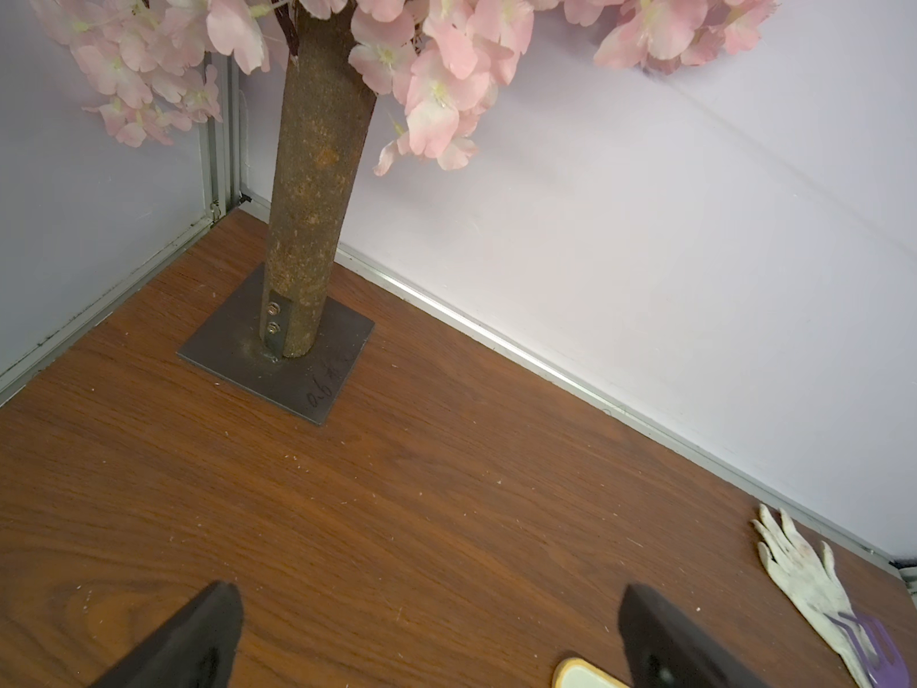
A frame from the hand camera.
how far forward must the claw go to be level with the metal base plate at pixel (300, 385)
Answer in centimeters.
26.7
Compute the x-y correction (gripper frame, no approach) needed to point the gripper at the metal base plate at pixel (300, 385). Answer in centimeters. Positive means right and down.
[-12.6, 9.6]
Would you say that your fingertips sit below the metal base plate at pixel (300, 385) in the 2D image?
yes
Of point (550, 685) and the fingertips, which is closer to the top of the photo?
the fingertips
